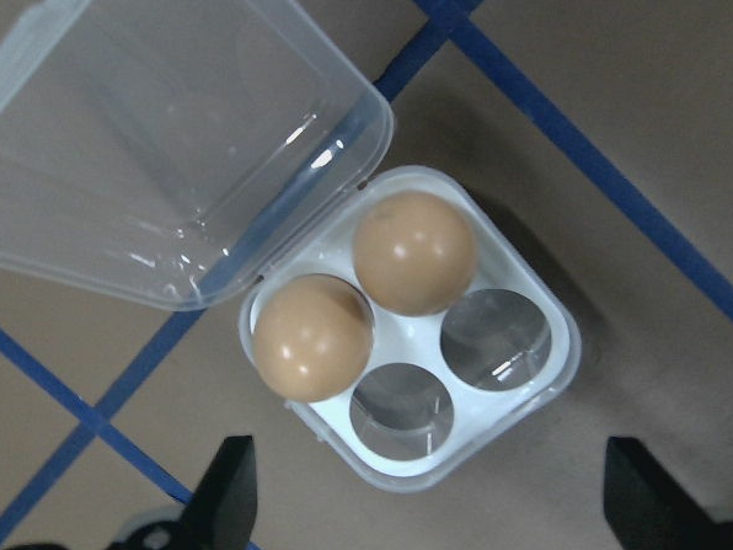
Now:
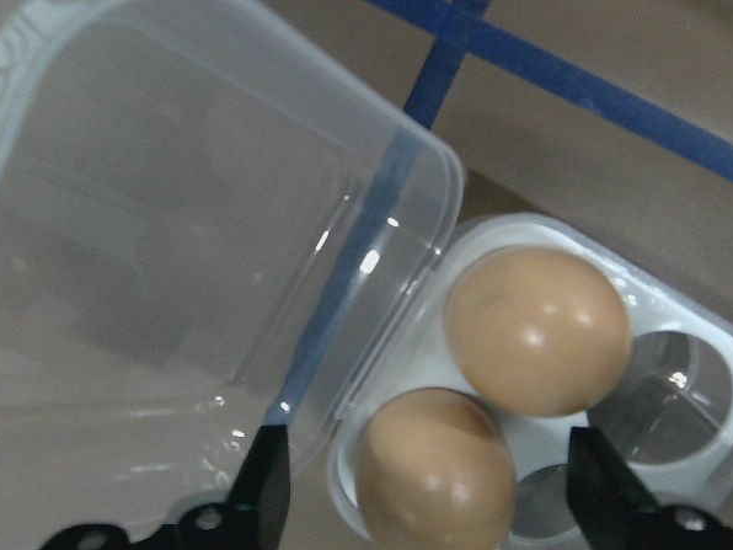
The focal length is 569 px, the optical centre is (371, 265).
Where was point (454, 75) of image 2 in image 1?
[433, 53]
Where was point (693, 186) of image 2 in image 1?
[585, 199]
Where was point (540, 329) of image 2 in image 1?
[406, 247]
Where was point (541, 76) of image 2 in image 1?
[498, 76]
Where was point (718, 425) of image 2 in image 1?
[533, 375]
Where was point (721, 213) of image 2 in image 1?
[599, 227]
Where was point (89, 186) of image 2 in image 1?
[133, 46]
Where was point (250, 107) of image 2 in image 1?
[272, 26]
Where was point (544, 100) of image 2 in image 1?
[494, 95]
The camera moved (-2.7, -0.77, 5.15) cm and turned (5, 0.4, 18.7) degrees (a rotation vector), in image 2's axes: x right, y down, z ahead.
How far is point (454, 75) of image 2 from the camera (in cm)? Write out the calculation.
In image 1: (433, 53)
Lens distortion: small
With the camera's turn undone = (433, 53) rotated by (-5, -0.4, -18.7) degrees = (366, 99)
Shift in x = 366 - 454 = -88 px
Pixels from centre = 366 - 371 = -5 px
Depth = (focal length · move right - pixels from centre · move ahead) / shift = (569 · (-2.7) - (-5) · 5.15) / (-88) = (-1536.3 - (-25.75)) / (-88) = -1510.55 / (-88) = 17.2 cm
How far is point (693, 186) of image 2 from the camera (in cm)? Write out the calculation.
In image 1: (585, 199)
Lens distortion: small
With the camera's turn undone = (585, 199) rotated by (-5, -0.4, -18.7) degrees = (554, 185)
Shift in x = 554 - 693 = -139 px
Pixels from centre = 554 - 371 = 183 px
Depth = (focal length · move right - pixels from centre · move ahead) / shift = (569 · (-2.7) - 183 · 5.15) / (-139) = (-1536.3 - 942.45) / (-139) = -2478.75 / (-139) = 17.8 cm
